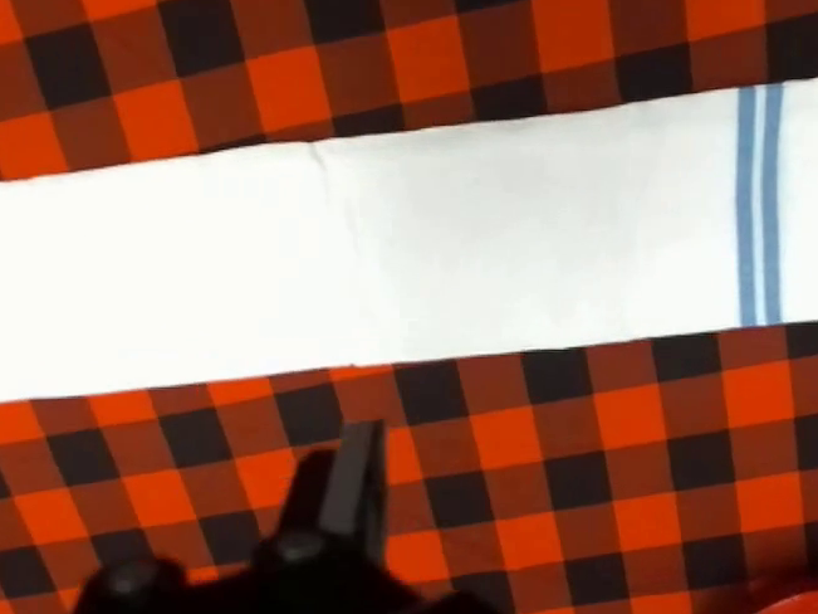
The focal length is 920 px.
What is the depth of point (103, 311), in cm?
57.9
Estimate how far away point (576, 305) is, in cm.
55.9
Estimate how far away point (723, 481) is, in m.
0.604
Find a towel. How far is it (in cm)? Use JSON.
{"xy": [534, 234], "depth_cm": 54.3}
